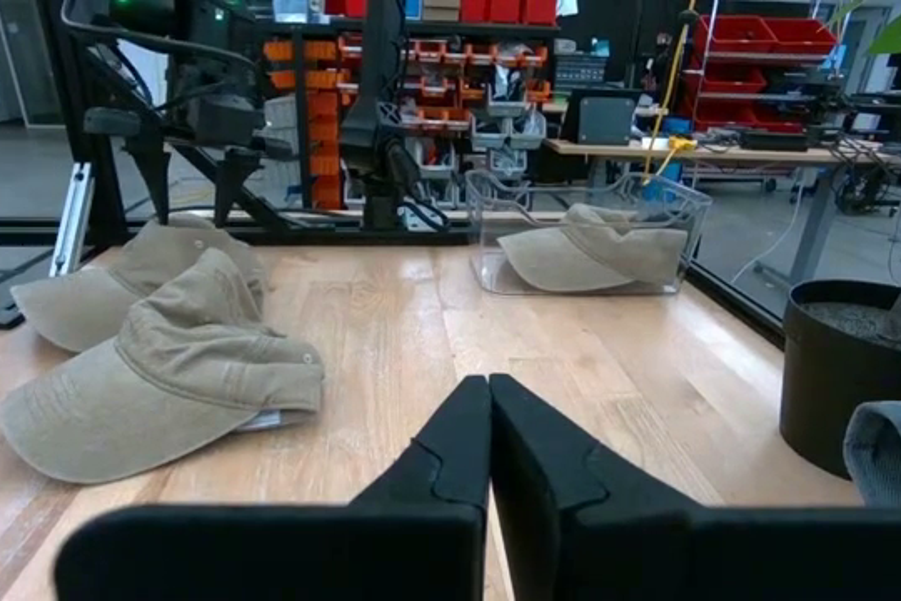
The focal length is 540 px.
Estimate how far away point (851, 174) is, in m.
2.39
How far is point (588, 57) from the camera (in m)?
3.20
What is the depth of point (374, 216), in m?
0.73
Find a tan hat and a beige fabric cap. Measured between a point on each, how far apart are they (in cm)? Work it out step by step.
Tan hat: at (74, 306), depth ≈ 45.3 cm
Beige fabric cap: at (598, 252), depth ≈ 57.0 cm
Gap across the image ≈ 47.9 cm
Depth gap = 57.0 - 45.3 = 11.7 cm
Straight-line distance = sqrt(gap across the image^2 + depth gap^2) = sqrt(47.9^2 + 11.7^2) = 49.3 cm
